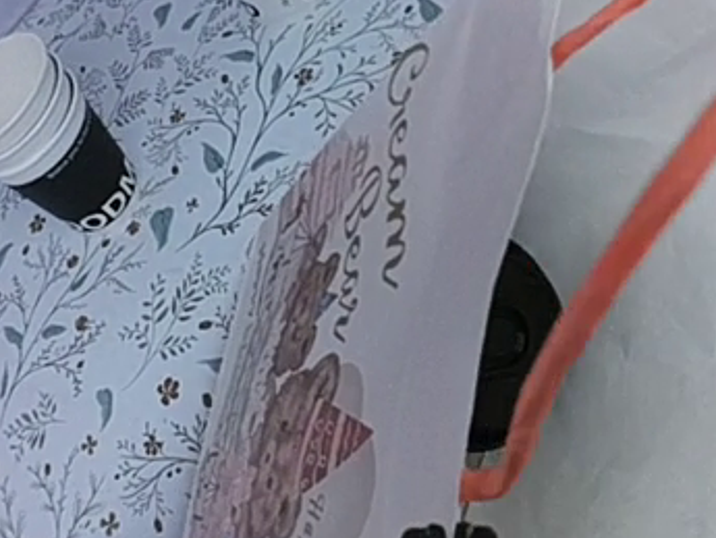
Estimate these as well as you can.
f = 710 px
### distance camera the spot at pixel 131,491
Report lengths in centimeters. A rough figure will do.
~41 cm

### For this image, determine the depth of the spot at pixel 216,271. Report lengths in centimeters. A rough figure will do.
~46 cm

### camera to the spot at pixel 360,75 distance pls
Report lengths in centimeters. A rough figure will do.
~49 cm

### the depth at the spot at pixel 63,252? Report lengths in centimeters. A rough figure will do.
~51 cm

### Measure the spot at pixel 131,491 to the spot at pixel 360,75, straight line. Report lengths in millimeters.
~320 mm

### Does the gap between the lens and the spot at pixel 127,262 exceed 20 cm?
yes

